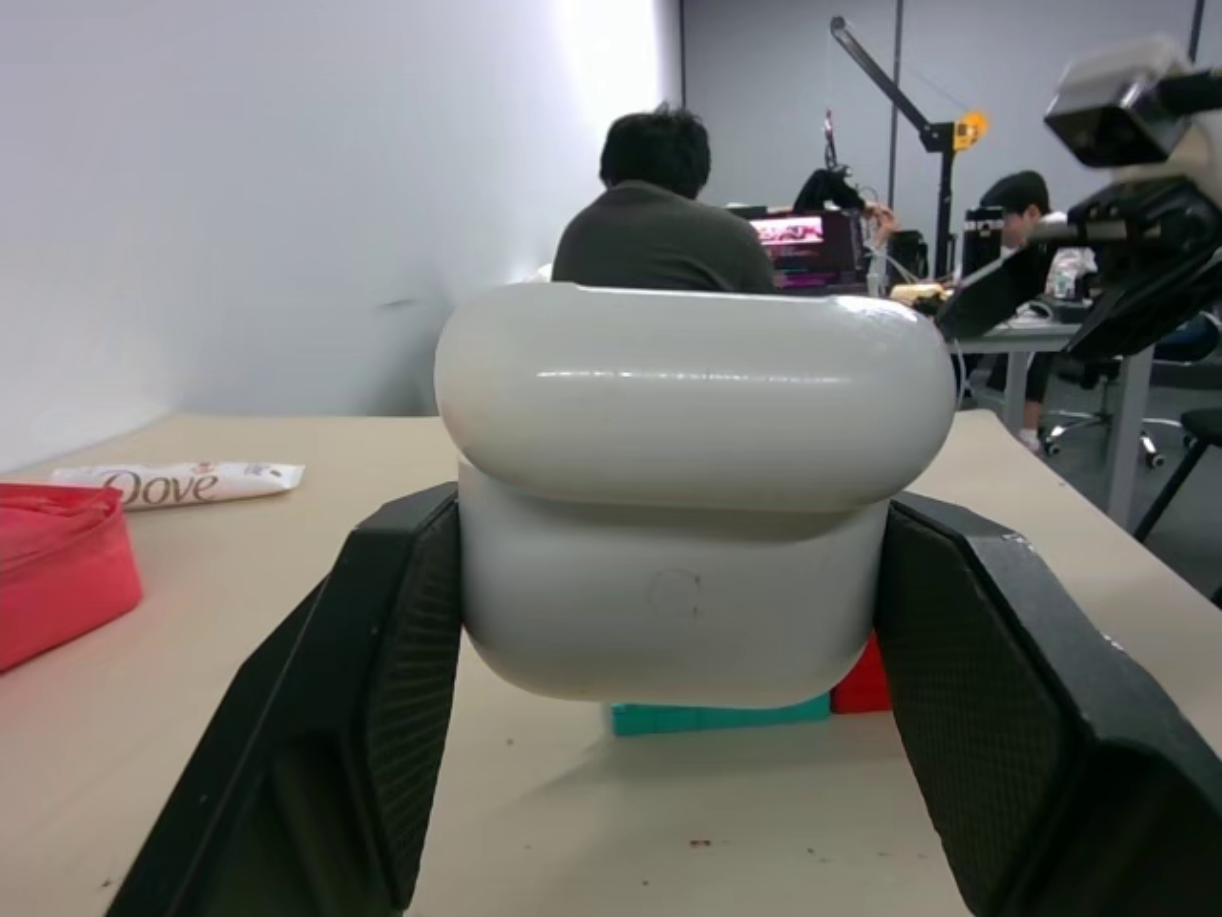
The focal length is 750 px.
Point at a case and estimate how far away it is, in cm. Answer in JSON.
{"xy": [699, 499], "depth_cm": 7.8}
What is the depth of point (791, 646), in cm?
8.5
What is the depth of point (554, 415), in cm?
7.5
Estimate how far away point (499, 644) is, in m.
0.09
